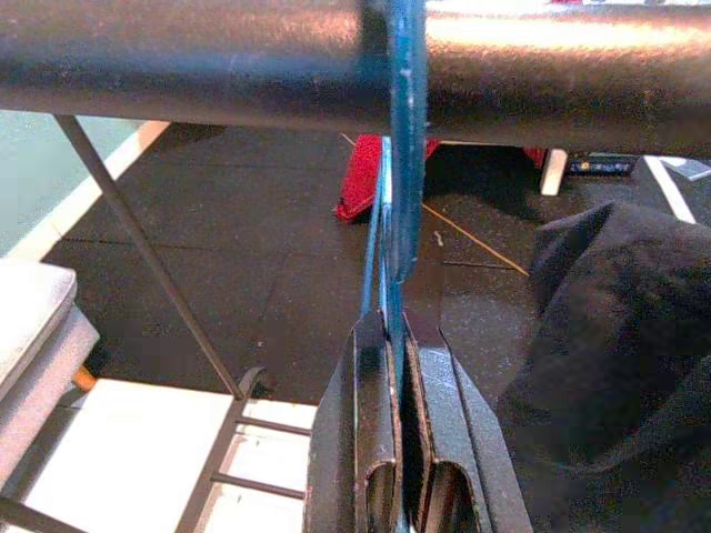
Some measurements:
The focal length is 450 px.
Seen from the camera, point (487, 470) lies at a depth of 6.6 centimeters.
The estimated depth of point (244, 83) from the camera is 8.4 centimeters.
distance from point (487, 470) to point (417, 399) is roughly 1.4 centimeters
